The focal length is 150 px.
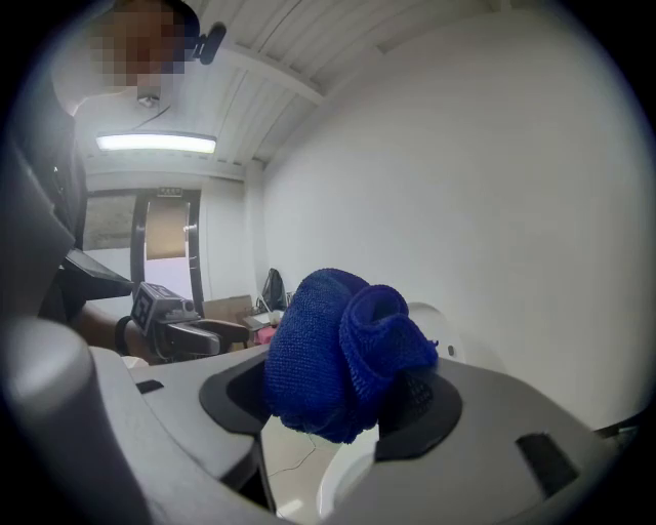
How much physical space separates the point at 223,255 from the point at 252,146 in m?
1.408

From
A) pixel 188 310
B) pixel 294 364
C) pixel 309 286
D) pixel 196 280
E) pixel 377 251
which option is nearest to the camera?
pixel 294 364

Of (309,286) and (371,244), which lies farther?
(371,244)

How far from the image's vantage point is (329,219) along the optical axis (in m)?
1.019

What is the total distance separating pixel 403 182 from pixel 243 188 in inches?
80.97

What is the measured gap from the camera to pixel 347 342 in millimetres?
69

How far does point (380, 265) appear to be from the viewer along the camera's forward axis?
764 millimetres

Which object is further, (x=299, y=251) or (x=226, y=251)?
(x=226, y=251)

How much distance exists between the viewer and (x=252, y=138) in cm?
143.5

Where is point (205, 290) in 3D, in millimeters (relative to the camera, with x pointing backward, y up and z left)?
(-1516, -328, 1444)

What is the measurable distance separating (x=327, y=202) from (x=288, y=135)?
126.0cm

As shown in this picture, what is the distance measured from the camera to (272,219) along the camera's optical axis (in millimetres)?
1611

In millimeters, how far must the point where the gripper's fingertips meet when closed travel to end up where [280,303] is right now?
1474

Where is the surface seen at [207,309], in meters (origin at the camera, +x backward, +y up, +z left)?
(-1.420, -0.515, 1.345)

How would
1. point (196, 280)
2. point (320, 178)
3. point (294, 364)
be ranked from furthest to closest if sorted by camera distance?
point (196, 280)
point (320, 178)
point (294, 364)

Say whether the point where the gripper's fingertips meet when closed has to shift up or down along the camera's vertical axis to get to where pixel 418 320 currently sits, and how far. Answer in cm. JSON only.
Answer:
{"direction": "down", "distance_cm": 17.4}

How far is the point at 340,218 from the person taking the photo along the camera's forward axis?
0.949 m

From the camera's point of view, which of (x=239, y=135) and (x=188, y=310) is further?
(x=239, y=135)

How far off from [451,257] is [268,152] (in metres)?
2.232

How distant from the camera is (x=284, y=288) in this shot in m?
1.454

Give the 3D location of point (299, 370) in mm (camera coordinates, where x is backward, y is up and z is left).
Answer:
(-62, -50, 13)

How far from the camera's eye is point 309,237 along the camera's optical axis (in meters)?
1.168

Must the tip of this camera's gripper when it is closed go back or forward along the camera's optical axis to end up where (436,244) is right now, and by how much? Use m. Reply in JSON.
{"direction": "forward", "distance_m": 0.471}

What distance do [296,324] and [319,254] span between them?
40.12 inches

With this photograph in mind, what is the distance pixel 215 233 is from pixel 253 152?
3.751 ft

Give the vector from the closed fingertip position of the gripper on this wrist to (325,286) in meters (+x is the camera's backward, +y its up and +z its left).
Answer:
(0.018, 0.039, -0.005)

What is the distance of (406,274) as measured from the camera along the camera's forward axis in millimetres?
668
